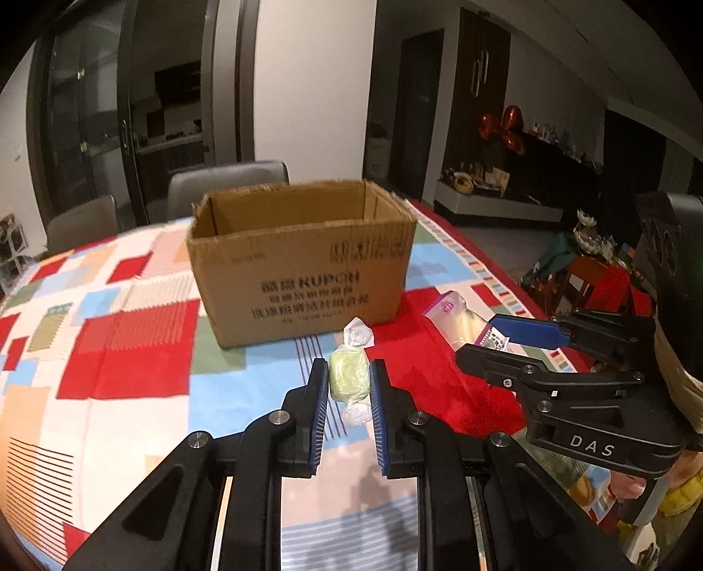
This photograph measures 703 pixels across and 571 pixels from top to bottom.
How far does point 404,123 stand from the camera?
9.145 ft

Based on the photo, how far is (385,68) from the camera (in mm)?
2538

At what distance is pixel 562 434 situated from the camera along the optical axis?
0.067m

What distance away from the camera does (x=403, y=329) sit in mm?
359

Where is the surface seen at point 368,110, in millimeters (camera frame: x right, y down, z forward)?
(108, -1009, 1191)

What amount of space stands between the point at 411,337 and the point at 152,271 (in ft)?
1.586

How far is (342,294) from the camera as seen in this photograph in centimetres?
30.1

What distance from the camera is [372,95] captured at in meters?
2.838

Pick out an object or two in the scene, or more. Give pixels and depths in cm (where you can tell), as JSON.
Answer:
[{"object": "clear twisted wrapper", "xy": [349, 374]}, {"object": "packet", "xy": [457, 319], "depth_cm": 16.0}, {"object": "open cardboard box", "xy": [303, 264], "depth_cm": 26.0}]

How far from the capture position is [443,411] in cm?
26.5

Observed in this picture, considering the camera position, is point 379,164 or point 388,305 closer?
point 388,305

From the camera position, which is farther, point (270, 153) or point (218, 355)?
point (270, 153)

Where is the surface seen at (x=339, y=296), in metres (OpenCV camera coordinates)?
(-0.010, -0.002, 0.302)

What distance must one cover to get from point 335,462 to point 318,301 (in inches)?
6.71

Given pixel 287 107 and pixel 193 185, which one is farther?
pixel 287 107

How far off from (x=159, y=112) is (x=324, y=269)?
4.014 meters

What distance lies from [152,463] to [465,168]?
9.676ft

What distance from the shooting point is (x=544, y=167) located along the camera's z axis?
2326 millimetres
